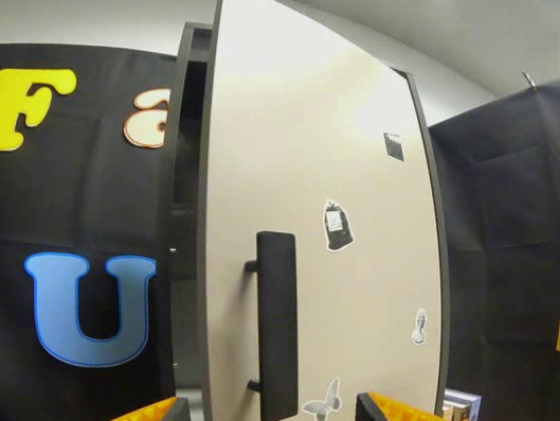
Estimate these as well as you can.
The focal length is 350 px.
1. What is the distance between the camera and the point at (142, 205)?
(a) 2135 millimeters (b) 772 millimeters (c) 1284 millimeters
b
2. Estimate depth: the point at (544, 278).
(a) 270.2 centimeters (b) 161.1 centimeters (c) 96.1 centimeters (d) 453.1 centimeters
c
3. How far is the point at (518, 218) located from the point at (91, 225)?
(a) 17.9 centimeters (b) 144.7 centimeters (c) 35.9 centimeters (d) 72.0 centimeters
b
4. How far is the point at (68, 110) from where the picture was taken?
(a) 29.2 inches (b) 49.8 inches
a
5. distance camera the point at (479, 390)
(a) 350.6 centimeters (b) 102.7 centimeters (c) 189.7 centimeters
b
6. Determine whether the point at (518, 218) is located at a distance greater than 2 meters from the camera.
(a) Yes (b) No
b
